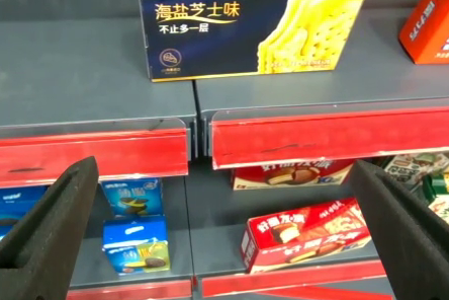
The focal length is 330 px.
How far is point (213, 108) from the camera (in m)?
0.252
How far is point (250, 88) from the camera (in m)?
0.265
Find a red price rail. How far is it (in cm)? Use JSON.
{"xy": [32, 158], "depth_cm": 24.7}
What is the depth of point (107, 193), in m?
0.577
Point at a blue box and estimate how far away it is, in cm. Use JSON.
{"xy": [246, 38], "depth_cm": 24.4}
